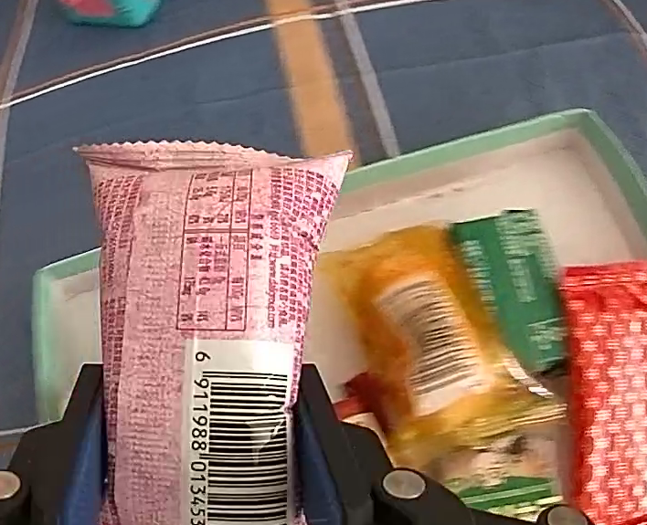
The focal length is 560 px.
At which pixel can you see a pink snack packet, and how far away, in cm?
[210, 330], 9.4 cm

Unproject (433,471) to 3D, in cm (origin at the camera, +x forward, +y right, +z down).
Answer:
(20.3, 4.5, 7.9)

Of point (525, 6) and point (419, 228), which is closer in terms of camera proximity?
point (419, 228)

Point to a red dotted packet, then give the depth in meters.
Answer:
(626, 394), 0.204 meters

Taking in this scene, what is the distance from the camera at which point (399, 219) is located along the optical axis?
273 mm

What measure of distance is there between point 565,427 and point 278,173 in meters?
0.169

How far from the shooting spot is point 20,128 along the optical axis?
319 mm

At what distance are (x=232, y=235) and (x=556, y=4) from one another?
0.336 meters

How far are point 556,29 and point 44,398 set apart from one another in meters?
0.358

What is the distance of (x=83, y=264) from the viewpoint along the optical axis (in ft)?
0.815

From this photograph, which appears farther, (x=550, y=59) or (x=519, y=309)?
(x=550, y=59)

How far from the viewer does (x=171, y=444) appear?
0.089 m

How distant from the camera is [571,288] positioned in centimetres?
21.8

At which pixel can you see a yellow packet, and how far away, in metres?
(434, 340), 0.191 metres

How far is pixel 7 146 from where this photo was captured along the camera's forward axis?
0.314 m

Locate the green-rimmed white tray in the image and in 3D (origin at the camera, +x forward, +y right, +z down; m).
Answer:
(644, 194), at (0.239, 0.158, -0.030)

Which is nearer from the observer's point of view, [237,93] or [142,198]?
[142,198]

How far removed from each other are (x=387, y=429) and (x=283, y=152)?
0.517 feet

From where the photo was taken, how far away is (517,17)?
12.77 inches

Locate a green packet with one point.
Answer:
(516, 285)

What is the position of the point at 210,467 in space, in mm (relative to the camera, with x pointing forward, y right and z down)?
(90, -18, 35)

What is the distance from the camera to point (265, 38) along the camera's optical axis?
0.329 metres
